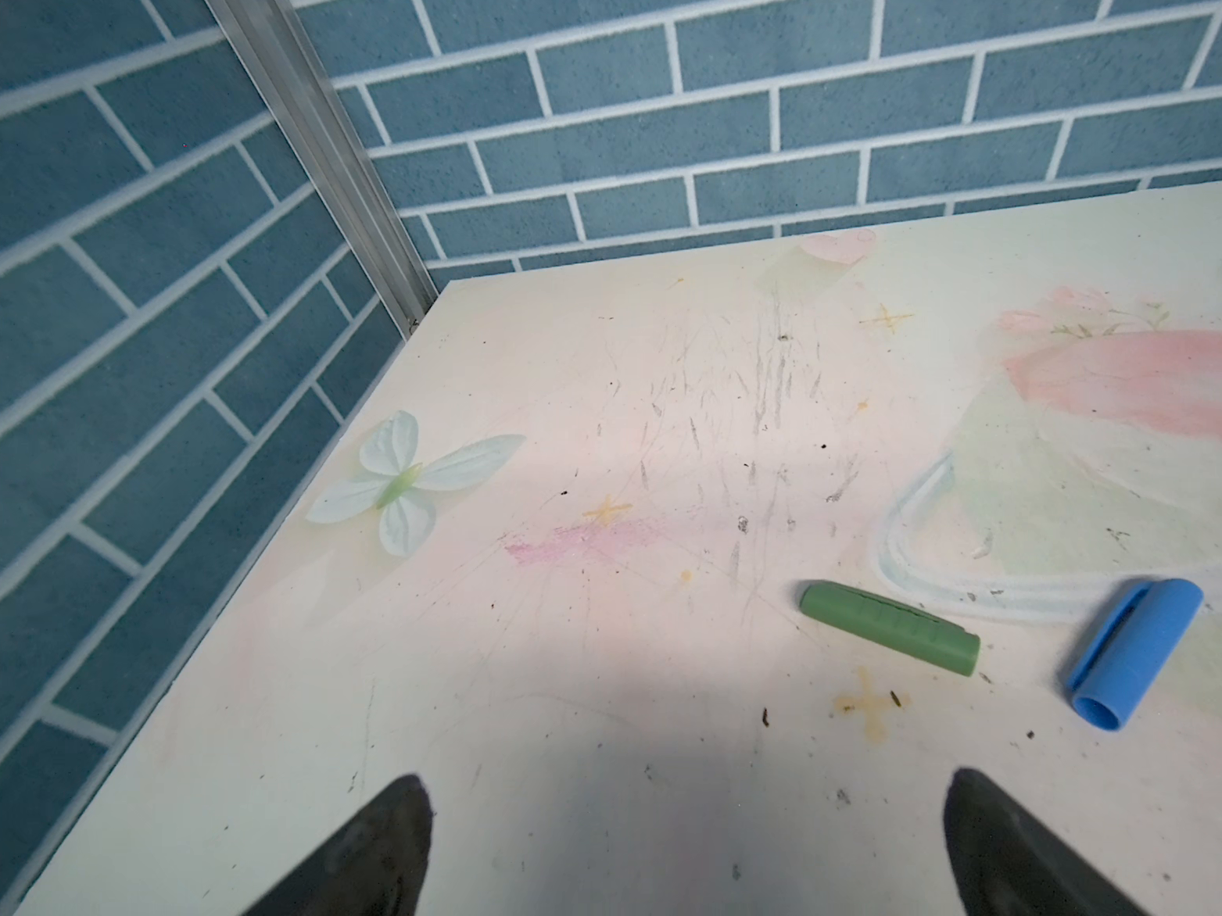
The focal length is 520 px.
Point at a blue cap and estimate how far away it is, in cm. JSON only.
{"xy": [1134, 653], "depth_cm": 16.5}
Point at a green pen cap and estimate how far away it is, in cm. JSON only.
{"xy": [887, 625], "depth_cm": 18.5}
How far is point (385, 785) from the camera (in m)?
0.189
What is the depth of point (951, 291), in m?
0.321
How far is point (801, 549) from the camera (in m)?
0.223
